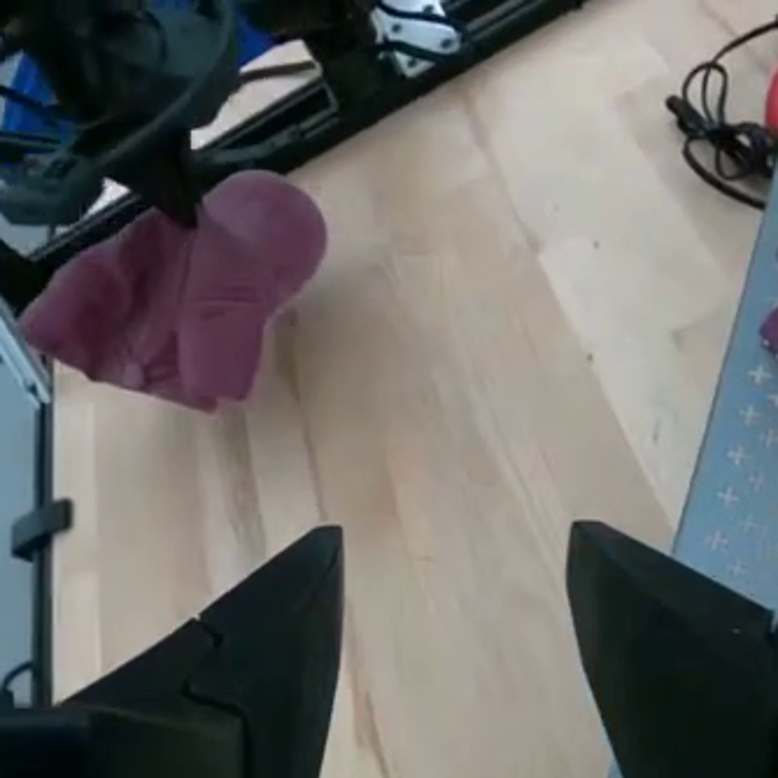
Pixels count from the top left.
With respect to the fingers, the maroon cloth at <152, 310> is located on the left.
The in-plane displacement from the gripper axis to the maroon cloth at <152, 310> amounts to 166 mm left and 49 mm down.
